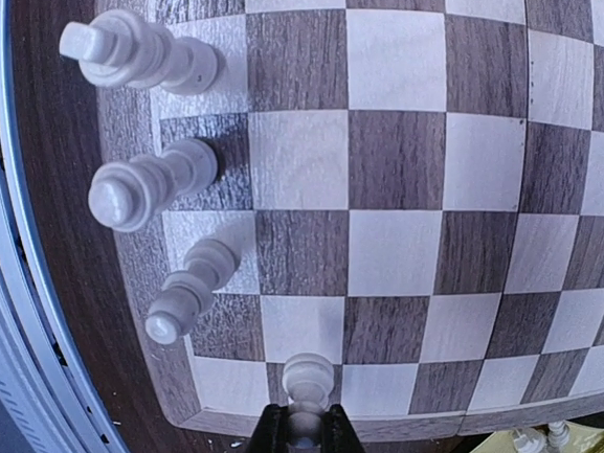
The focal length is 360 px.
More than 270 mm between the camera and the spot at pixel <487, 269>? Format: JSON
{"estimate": false}
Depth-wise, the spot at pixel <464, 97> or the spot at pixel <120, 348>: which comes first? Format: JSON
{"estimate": "spot at pixel <464, 97>"}
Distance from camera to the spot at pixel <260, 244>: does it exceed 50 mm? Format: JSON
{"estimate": true}
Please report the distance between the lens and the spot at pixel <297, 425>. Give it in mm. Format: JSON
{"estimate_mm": 82}
